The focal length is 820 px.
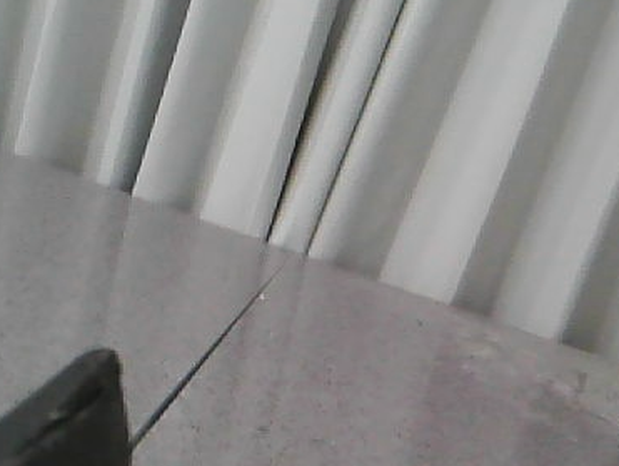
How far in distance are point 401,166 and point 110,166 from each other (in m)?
0.433

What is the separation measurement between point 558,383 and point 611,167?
311mm

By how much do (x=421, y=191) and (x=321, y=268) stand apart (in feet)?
0.620

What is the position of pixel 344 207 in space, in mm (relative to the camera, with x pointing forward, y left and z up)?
(1189, -51, 36)

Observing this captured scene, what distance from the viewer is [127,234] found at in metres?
1.103

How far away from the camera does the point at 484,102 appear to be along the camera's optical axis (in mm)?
1137

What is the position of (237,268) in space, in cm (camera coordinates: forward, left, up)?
(109.7, 9.4, -4.6)

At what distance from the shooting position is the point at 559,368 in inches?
42.72

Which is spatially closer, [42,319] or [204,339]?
[42,319]

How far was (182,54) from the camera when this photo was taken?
3.856 ft

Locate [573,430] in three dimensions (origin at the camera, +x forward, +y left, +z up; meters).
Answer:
(0.924, -0.297, -0.221)

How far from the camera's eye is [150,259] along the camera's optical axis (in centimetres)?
104.7

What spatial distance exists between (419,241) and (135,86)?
47.5cm

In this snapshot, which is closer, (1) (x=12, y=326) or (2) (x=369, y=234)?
(1) (x=12, y=326)

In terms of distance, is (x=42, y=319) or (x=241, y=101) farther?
(x=241, y=101)

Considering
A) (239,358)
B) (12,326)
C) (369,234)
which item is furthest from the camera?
(369,234)

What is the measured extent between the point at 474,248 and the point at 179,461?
0.624 m

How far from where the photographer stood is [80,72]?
124.9 centimetres

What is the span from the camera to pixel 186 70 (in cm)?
118.7

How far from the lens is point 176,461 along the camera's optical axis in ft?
2.224

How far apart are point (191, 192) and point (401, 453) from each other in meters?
0.616

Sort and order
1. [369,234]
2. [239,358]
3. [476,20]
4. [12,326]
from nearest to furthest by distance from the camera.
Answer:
[12,326]
[239,358]
[476,20]
[369,234]

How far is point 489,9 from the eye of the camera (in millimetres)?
1118
